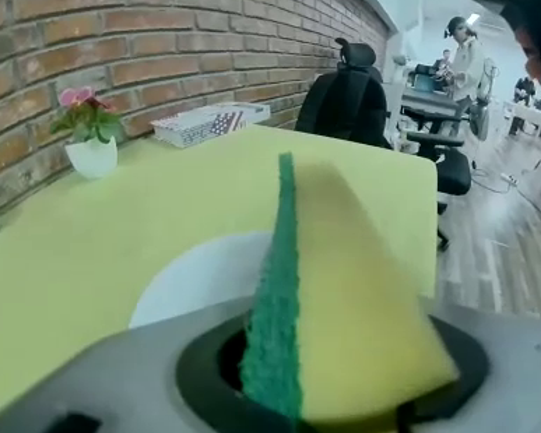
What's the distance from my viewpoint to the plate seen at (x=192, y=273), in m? 0.162 meters
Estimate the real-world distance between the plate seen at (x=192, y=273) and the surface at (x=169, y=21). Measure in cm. 58.0 centimeters
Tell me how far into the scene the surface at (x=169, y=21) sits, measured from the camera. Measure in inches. 15.0 inches
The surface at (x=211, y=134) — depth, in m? 0.424 meters
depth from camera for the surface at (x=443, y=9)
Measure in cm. 219.0 centimeters
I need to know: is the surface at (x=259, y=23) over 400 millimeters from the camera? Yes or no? yes
